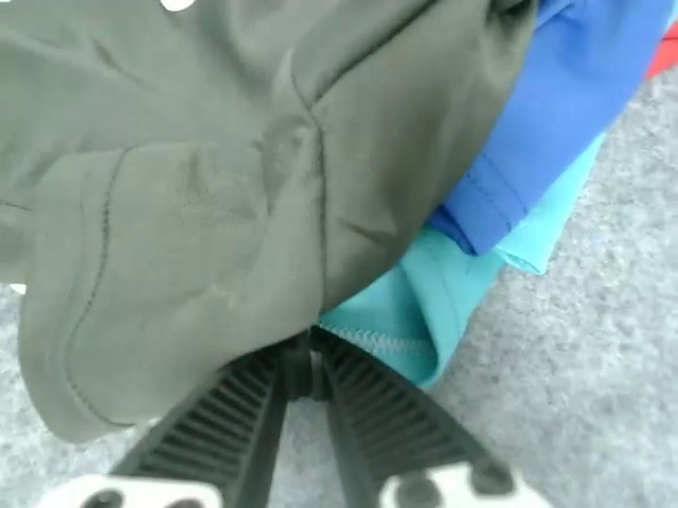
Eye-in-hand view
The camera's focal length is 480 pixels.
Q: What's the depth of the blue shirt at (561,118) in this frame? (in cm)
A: Looks like 14.0 cm.
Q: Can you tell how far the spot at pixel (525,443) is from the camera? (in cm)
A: 14.9 cm from the camera.
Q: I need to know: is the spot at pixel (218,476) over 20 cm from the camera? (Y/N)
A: N
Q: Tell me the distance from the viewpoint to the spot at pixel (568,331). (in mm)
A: The camera is 159 mm from the spot at pixel (568,331).
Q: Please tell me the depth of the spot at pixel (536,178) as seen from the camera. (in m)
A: Estimated at 0.138 m.
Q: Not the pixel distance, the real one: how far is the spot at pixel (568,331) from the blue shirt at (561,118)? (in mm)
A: I'd say 69 mm.
